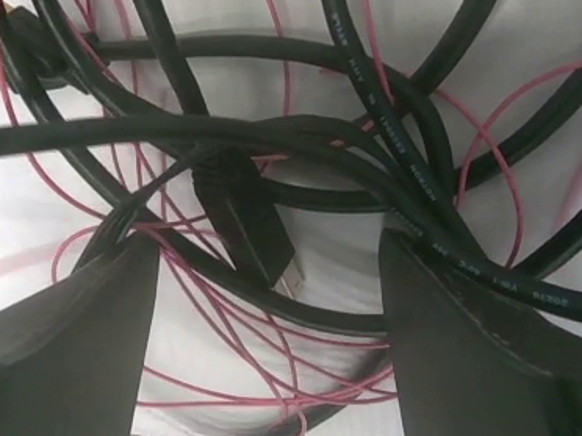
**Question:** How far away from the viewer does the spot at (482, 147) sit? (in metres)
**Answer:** 0.139 m

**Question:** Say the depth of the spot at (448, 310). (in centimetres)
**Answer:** 9.7 cm

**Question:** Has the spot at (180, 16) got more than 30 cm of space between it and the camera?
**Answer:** no

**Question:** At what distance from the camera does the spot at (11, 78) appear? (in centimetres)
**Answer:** 14.5 cm

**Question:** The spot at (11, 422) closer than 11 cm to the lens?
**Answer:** yes

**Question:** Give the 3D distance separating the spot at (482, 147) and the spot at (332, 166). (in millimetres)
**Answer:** 38 mm

